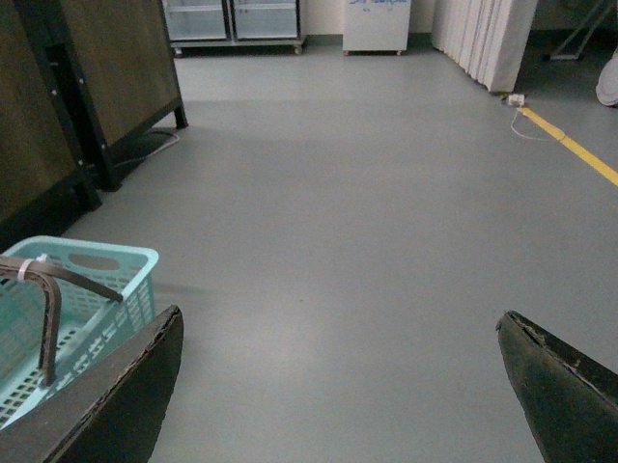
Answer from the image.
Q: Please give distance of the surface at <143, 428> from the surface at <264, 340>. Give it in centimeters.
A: 74.1cm
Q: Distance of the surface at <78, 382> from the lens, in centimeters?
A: 6.9cm
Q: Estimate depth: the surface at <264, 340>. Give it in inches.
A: 31.4in
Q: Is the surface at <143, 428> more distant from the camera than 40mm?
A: Yes
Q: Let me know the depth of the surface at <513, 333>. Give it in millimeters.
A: 93mm
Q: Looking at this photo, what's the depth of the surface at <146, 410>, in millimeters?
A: 80mm
